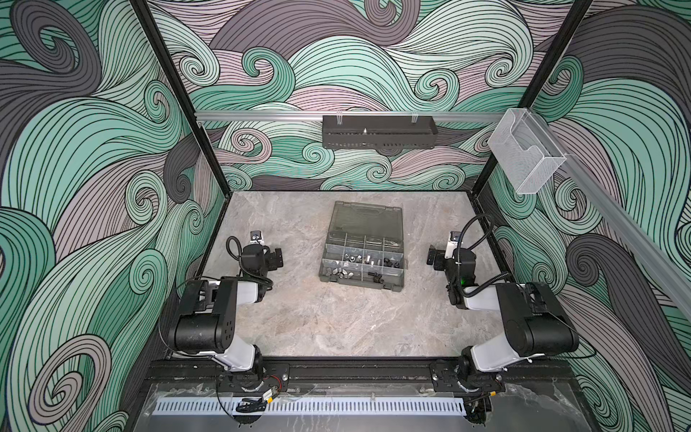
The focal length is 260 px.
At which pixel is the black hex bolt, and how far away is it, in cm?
(377, 279), 93.4 cm
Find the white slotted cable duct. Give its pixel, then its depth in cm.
(270, 405), 71.2 cm
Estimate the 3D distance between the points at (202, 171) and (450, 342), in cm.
110.4
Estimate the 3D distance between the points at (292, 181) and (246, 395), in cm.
82.0
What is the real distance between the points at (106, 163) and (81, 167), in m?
0.066
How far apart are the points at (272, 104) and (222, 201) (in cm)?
55.2
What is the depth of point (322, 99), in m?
0.950
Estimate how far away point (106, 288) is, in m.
0.634
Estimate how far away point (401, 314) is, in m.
0.874
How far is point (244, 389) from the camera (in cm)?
72.1
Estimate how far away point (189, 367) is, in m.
0.778
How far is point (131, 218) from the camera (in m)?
0.711
